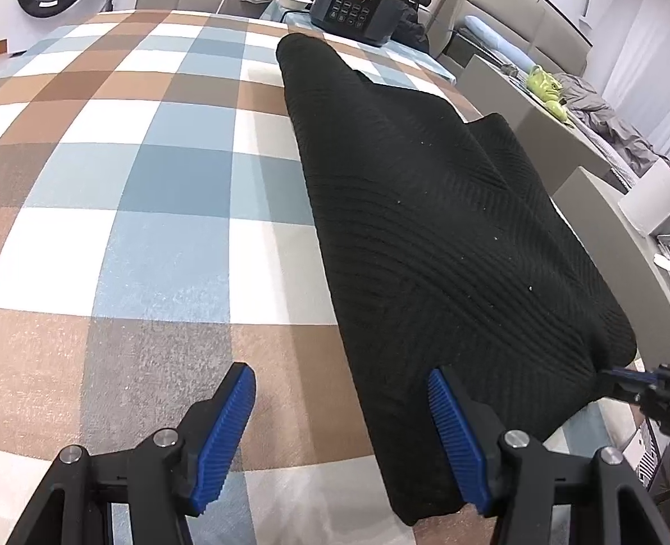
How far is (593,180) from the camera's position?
0.478 meters

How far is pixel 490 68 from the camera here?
93.4 centimetres

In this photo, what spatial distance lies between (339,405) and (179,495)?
0.106m

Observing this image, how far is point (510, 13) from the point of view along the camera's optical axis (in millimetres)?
2476

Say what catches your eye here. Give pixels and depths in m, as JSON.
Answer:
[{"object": "black cooker", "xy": [359, 3], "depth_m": 0.885}, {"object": "checked bench", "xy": [70, 242], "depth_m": 0.155}]

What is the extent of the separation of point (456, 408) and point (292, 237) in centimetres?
14.9

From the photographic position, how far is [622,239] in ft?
1.337

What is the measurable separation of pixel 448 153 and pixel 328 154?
14.3 centimetres

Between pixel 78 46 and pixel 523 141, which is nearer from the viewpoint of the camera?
pixel 78 46

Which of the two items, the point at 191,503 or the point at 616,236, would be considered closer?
the point at 191,503

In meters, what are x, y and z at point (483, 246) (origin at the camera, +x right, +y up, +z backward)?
(0.088, 0.016, -0.198)

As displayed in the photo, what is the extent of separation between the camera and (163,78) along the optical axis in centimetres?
28.8

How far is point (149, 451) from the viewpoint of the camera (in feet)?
0.225

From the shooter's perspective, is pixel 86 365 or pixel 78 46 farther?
pixel 78 46

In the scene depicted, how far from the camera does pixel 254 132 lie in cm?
27.3

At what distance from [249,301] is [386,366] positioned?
0.076 m

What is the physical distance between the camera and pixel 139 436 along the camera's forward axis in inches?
4.60

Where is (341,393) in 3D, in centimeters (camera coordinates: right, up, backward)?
(0.3, -5.7, -16.3)
